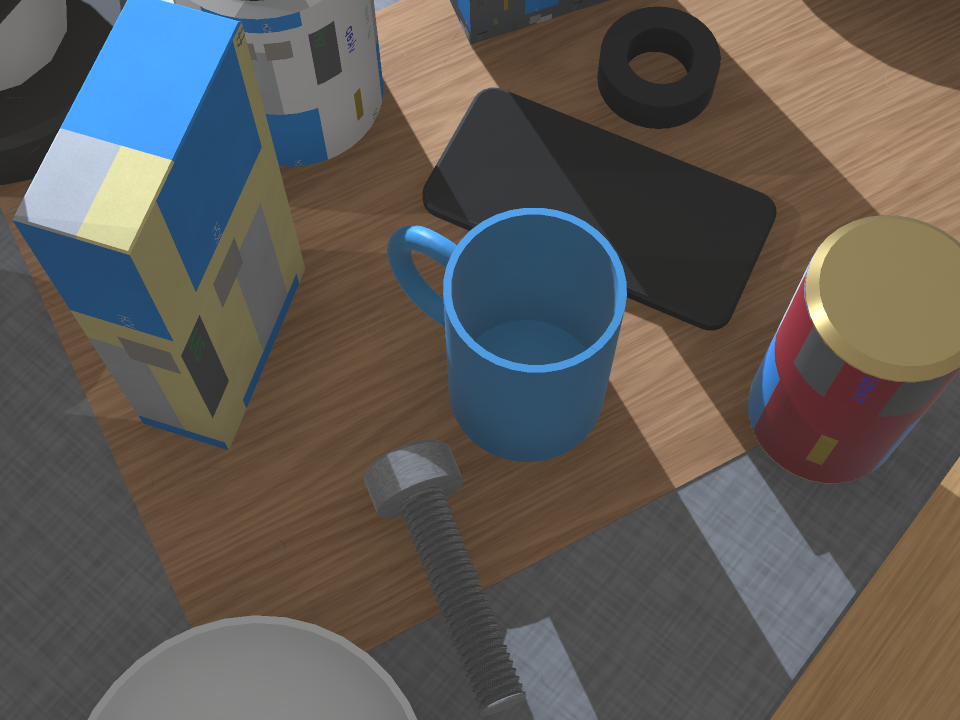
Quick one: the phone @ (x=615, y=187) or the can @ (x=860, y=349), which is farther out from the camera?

the phone

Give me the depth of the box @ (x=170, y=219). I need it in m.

~0.446 m

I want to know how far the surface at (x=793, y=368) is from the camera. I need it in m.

~0.516 m

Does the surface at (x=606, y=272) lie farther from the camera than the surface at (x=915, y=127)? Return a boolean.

false

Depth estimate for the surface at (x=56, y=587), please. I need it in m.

~0.566 m

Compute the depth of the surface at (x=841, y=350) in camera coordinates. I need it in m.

~0.477 m

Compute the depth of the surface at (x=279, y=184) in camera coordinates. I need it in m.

~0.548 m

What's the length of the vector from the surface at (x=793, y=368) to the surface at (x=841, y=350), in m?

~0.040 m

